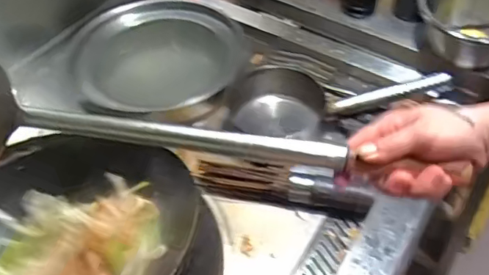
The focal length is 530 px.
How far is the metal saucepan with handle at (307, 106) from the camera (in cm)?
89.8
